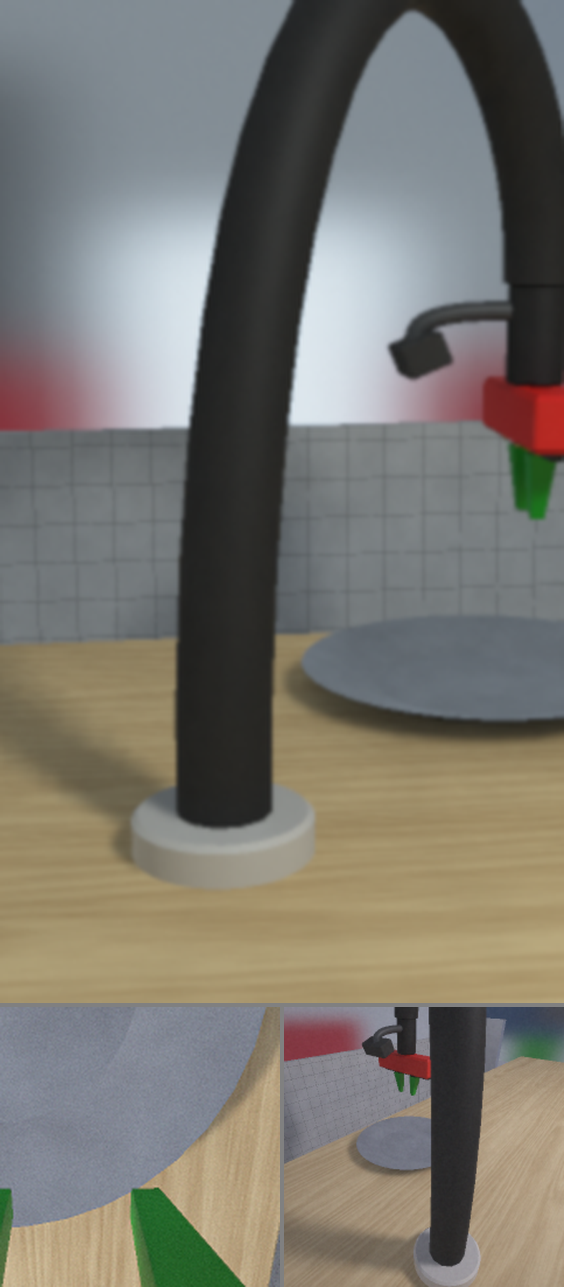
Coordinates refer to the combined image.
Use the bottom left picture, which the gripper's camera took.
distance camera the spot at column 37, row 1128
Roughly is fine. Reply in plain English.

The camera is separated from the spot at column 37, row 1128 by 9 inches.

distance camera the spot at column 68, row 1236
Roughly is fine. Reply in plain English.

The camera is separated from the spot at column 68, row 1236 by 11 inches.

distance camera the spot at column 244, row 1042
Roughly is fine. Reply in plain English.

The camera is separated from the spot at column 244, row 1042 by 8 inches.

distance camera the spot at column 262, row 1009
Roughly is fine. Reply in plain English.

The camera is separated from the spot at column 262, row 1009 by 8 inches.

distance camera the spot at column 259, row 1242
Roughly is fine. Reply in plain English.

The camera is separated from the spot at column 259, row 1242 by 11 inches.

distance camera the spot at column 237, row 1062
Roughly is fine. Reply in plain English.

The camera is separated from the spot at column 237, row 1062 by 8 inches.

